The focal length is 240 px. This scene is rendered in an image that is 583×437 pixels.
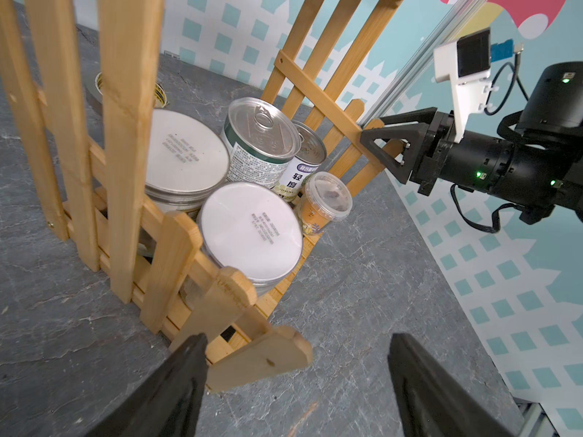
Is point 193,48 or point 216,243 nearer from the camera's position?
point 216,243

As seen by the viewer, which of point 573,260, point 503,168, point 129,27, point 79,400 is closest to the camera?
point 129,27

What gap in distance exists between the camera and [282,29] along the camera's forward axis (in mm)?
499

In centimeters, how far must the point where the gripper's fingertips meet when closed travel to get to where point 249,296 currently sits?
2.8

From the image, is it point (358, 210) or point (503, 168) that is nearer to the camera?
point (503, 168)

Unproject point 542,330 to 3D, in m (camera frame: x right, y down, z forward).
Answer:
(0.477, 0.199, 0.461)

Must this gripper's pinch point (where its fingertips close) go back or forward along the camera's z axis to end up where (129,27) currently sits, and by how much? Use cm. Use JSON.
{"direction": "back", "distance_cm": 2.6}

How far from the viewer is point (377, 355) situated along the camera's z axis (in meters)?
0.337

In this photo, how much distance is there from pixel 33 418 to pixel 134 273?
104mm

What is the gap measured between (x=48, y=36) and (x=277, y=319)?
0.905 feet

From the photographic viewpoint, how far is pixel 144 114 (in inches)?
3.49

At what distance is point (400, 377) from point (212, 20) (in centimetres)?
57.2

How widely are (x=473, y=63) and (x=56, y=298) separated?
0.409 meters

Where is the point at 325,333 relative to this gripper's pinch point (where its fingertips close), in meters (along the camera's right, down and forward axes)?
(0.042, 0.089, 0.218)

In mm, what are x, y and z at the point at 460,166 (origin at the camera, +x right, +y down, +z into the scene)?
(186, -54, 265)

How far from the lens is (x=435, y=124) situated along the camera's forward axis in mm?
265

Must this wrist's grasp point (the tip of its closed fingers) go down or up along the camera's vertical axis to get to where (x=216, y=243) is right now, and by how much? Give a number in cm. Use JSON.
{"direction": "up", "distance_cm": 3.4}

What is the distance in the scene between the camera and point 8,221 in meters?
0.213

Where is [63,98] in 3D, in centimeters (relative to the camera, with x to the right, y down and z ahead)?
(-10.1, -5.0, 10.8)

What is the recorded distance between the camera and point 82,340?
0.199 metres

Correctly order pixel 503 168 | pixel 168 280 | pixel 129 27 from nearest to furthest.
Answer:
pixel 129 27 → pixel 168 280 → pixel 503 168

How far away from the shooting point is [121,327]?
214mm

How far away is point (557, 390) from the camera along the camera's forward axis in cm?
44.5

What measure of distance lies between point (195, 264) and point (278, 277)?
55 mm

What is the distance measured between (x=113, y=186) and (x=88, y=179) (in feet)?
0.129

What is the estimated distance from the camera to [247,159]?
214mm
